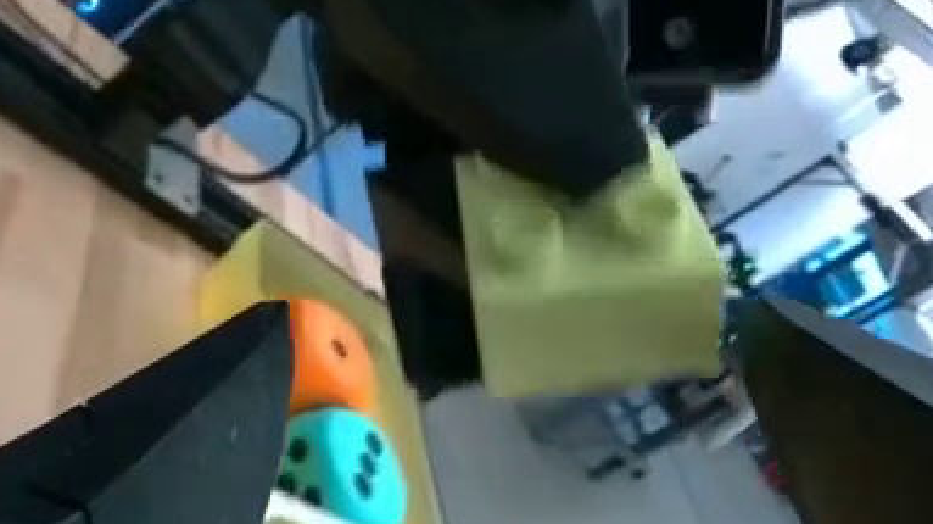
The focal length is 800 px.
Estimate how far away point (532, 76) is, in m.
0.11
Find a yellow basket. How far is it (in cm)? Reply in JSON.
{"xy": [266, 269], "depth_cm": 60.7}
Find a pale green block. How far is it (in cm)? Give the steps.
Position in the image: (598, 271)
Opposite edges: (471, 281), (717, 253)
Span in the image = √((717 − 471)² + (281 − 253)²) = 248 px
Real span ≈ 3.0 cm
Depth = focal length × real span ÷ span in the image = 800 × 3.0 ÷ 248 = 9.7 cm
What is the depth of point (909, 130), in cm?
433.3
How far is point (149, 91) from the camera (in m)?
0.57
